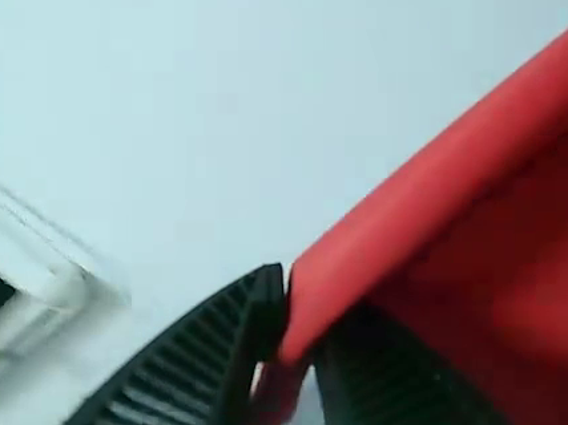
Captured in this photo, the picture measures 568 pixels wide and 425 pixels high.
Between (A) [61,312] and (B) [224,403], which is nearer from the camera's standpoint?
(B) [224,403]

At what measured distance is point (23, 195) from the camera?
517 millimetres

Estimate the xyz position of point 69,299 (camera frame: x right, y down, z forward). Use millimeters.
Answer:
(-187, 76, 547)

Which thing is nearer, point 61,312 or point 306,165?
point 306,165

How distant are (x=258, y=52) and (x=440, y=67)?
146 millimetres

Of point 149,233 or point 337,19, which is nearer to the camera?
point 337,19

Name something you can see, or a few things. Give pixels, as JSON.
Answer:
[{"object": "rolled red shirt", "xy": [536, 218]}]

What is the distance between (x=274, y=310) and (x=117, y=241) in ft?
1.425

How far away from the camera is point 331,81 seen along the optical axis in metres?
0.474

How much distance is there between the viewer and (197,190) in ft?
1.677

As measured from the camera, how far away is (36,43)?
1.528ft

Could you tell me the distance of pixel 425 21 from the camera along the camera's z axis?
454 millimetres

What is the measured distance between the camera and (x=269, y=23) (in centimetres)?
45.4

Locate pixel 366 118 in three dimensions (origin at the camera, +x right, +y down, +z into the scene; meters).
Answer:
(0.068, -0.077, 0.486)

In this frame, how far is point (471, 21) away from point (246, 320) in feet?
1.343

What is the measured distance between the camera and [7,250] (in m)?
0.525

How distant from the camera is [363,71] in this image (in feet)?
1.543
